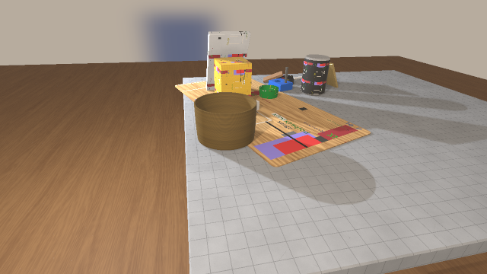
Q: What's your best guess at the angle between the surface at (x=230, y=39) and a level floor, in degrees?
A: 64
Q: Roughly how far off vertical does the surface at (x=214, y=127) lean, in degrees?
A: 1
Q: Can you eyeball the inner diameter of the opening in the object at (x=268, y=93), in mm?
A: 56
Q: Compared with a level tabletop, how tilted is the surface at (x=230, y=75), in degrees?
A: 90
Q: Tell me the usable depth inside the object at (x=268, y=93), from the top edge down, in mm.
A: 23
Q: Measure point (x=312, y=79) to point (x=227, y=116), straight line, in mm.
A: 406
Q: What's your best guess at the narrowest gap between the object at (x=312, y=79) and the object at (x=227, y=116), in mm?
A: 299
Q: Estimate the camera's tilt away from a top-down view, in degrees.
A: 62
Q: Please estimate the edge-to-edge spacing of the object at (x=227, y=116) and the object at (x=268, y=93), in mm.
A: 193
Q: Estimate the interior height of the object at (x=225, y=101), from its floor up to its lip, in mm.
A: 69
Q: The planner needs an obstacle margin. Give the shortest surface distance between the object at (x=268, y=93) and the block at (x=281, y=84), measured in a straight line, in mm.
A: 28
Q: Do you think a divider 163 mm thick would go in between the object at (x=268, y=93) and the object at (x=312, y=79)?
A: No
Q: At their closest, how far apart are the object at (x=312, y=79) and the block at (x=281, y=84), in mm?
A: 26
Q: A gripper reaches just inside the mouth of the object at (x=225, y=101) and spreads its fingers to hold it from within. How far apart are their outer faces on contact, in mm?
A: 118
